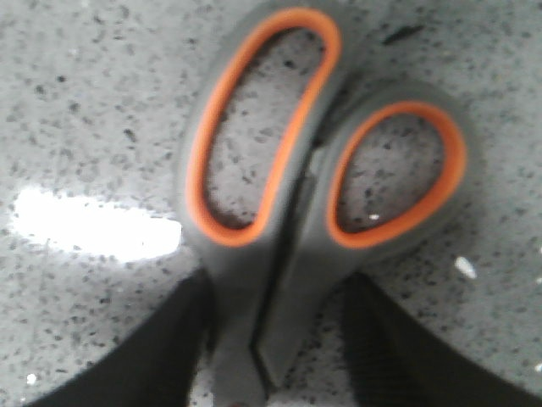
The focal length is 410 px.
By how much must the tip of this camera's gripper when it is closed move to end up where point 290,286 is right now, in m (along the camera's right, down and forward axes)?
(0.004, -0.006, 0.000)

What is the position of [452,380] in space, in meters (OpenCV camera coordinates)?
(0.028, 0.029, 0.066)

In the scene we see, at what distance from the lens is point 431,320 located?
5.06 inches

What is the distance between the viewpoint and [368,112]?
0.375ft

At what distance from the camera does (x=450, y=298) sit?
0.419ft

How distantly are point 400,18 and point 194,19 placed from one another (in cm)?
5.9

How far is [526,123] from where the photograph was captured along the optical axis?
0.404 ft

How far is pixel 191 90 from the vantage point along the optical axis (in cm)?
12.1

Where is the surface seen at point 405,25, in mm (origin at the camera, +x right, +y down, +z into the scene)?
(38, -48, 120)

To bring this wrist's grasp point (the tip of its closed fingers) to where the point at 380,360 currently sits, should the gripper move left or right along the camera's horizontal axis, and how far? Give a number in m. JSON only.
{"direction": "right", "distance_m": 0.022}

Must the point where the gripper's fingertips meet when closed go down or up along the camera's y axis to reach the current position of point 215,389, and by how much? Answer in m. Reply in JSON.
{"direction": "down", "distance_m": 0.026}

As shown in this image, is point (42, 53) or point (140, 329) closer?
point (140, 329)

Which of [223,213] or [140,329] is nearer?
[140,329]

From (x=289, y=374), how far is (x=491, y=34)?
11.8cm

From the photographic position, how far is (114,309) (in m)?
0.13

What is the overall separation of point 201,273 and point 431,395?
0.08 meters

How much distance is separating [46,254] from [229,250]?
0.06 meters

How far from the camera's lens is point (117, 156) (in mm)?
123

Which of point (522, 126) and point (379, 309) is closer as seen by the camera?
point (379, 309)

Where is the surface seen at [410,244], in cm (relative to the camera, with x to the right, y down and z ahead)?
(3.8, 1.4, 11.8)

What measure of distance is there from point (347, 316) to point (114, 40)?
0.10 m

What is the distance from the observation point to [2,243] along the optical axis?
0.409 ft

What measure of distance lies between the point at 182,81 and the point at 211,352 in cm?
7.9

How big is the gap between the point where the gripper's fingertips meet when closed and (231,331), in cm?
1.5

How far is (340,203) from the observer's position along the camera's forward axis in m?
0.12
